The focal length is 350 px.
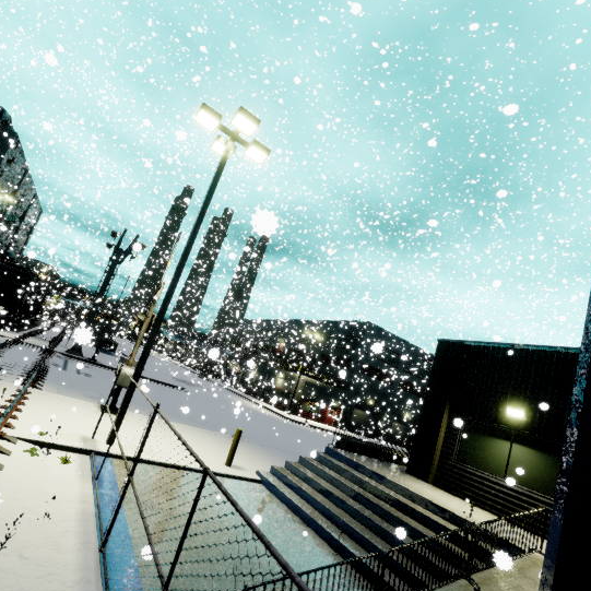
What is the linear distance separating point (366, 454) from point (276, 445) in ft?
22.9

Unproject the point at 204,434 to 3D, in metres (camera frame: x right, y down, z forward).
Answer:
(-3.80, 5.80, 13.99)

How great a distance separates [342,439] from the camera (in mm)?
12546

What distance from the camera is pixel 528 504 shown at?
948 cm

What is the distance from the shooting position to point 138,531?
17.8 ft

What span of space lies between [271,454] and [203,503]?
7438 mm

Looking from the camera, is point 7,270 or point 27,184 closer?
point 7,270

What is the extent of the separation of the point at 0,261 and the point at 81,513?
95.7 feet

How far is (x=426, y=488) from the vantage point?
10497mm

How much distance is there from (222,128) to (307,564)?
454 inches

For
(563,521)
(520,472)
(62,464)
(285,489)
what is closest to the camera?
(563,521)

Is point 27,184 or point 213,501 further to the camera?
point 27,184

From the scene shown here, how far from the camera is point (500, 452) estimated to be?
1063 cm

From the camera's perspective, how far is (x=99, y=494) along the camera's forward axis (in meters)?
6.21

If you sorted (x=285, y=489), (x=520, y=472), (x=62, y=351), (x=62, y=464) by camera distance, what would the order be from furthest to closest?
1. (x=62, y=351)
2. (x=285, y=489)
3. (x=520, y=472)
4. (x=62, y=464)

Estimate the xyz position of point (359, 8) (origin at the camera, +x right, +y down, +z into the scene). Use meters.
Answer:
(0.97, -4.43, 5.79)

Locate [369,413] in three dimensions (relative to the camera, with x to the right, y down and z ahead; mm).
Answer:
(10262, 16707, 48777)

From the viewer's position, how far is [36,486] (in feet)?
18.8

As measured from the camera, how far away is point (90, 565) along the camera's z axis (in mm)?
4289

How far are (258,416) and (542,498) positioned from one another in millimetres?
23022

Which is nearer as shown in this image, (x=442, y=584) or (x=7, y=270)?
(x=442, y=584)

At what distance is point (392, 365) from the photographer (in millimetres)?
51138

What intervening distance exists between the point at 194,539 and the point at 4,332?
27557 mm
